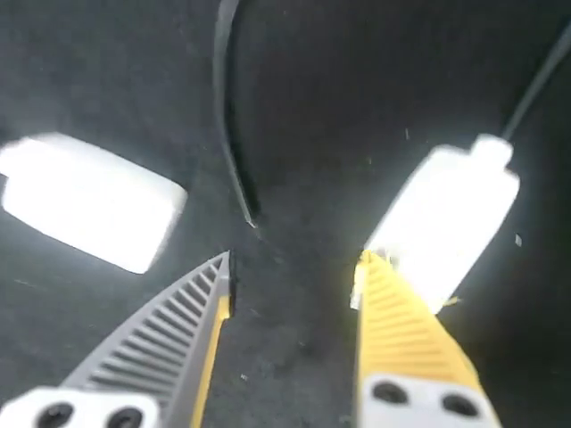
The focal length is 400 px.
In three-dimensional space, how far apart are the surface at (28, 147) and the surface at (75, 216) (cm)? 2.6 centimetres
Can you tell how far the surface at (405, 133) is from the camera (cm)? 14.2 centimetres
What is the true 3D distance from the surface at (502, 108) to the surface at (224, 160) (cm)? 9.8 centimetres
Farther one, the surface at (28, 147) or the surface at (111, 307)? The surface at (111, 307)
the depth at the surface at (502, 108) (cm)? 13.8 centimetres
